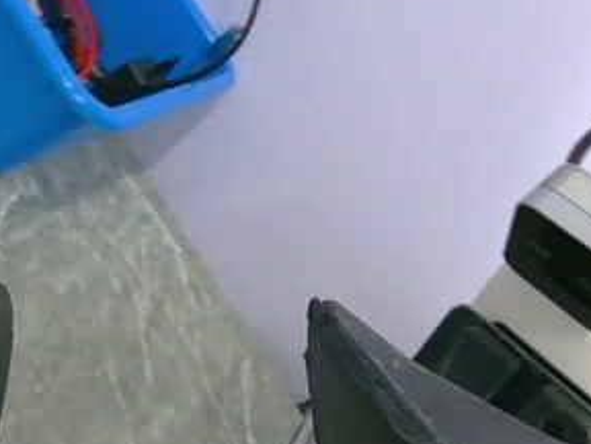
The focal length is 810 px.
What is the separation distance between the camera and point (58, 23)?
0.738m

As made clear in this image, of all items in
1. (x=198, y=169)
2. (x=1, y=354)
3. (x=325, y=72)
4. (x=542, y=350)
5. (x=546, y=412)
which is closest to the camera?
(x=1, y=354)

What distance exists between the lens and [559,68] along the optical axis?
0.726 metres

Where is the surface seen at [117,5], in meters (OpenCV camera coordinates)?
(-0.174, -0.213, 0.772)

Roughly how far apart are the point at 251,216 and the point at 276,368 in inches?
6.58

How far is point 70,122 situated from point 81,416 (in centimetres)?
20.3

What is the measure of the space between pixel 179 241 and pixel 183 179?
78 millimetres

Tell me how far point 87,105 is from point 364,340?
422mm

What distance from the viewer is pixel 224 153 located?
2.668 ft

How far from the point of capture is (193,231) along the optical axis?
0.842 m

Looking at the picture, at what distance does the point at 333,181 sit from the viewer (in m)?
0.797

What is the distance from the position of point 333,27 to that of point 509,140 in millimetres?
190

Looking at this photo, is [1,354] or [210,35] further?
[210,35]

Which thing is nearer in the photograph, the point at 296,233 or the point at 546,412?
the point at 546,412

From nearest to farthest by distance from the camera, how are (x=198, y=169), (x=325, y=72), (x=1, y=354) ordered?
1. (x=1, y=354)
2. (x=325, y=72)
3. (x=198, y=169)

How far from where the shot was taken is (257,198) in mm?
818

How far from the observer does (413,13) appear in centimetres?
74.0

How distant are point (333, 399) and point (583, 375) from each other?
0.595 feet

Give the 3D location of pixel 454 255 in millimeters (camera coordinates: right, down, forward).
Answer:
(148, 32, 790)

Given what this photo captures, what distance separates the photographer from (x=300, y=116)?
786 mm

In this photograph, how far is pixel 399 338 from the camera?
2.704 feet

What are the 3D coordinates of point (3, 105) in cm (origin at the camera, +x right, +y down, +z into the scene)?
(-20.4, -8.1, 53.9)

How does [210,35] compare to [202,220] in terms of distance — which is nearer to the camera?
[210,35]
